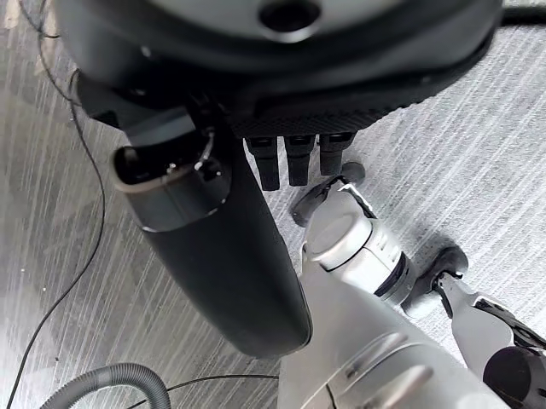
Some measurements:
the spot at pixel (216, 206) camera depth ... 2.6 in
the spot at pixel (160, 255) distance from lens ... 2.8 in
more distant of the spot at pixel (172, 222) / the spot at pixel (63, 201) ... the spot at pixel (63, 201)
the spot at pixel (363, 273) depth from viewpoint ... 9.9 in
